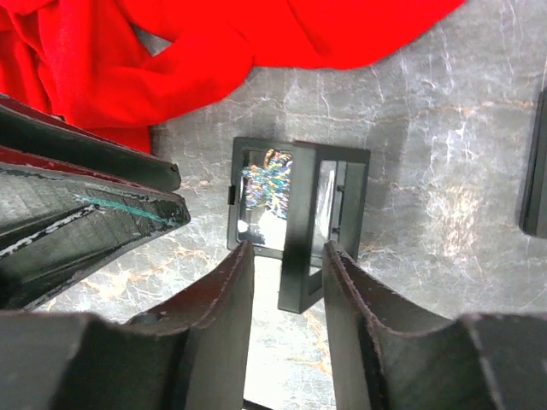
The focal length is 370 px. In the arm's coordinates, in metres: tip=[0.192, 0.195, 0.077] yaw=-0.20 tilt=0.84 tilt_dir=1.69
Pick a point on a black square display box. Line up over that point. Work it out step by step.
Black square display box: at (270, 232)
Where the gripper would land: (288, 247)
Gap right in the picture ≈ -0.033 m
Gap up in the picture ≈ -0.006 m (as if seen from straight overhead; perspective puts the point's pixel above the landing spot)
Picture right, in the arm's axes = (cos(yaw), sin(yaw)) = (cos(-0.20), sin(-0.20)) = (0.980, -0.199)
Picture up, in the arm's axes = (-sin(yaw), cos(yaw)) = (0.199, 0.980)
Move = gap right × picture right + gap up × picture up = -0.033 × (0.980, -0.199) + (-0.006) × (0.199, 0.980) = (-0.034, 0.001) m
Target = tip + move = (0.192, 0.195) + (-0.034, 0.001) = (0.158, 0.196) m
Length of the move = √((-0.034)² + 0.001²) = 0.034 m
Lined up to begin with (within 0.02 m)? 0.034 ≥ 0.02, so no
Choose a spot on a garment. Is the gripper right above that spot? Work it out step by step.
Garment: at (55, 50)
Where the gripper would land: (288, 247)
Gap right in the picture ≈ -0.145 m
Gap up in the picture ≈ 0.097 m
Picture right, in the arm's axes = (cos(yaw), sin(yaw)) = (cos(-0.20), sin(-0.20)) = (0.980, -0.199)
Picture up, in the arm's axes = (-sin(yaw), cos(yaw)) = (0.199, 0.980)
Move = gap right × picture right + gap up × picture up = -0.145 × (0.980, -0.199) + 0.097 × (0.199, 0.980) = (-0.123, 0.124) m
Target = tip + move = (0.192, 0.195) + (-0.123, 0.124) = (0.069, 0.319) m
Length of the move = √((-0.123)² + 0.124²) = 0.175 m
Lined up (within 0.02 m)? 0.175 ≥ 0.02, so no
